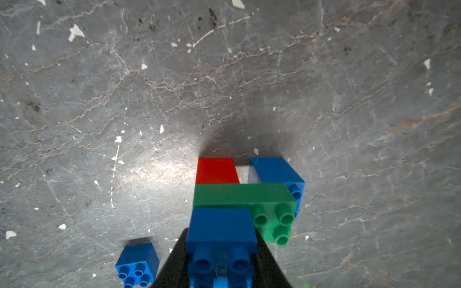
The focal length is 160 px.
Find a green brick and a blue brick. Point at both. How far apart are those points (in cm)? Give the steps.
Green brick: at (271, 203), depth: about 9.3 cm
Blue brick: at (136, 266), depth: about 16.1 cm
Gap in the image plane: about 14.0 cm
Depth gap = 16.1 - 9.3 = 6.8 cm
Distance = sqrt(gap in the image plane^2 + depth gap^2) = sqrt(14.0^2 + 6.8^2) = 15.6 cm
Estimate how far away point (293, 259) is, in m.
0.205
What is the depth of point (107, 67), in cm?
11.8
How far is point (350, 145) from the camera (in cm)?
15.3
